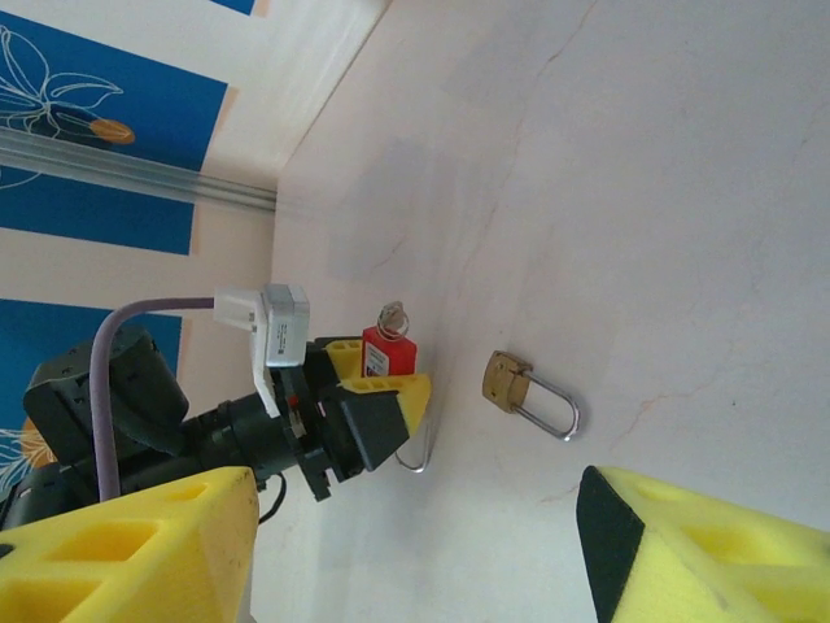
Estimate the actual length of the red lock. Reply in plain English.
About 4.7 cm.

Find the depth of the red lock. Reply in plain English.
Maybe 33.7 cm.

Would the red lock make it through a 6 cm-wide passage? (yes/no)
yes

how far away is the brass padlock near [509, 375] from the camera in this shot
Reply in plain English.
28.7 cm or so.

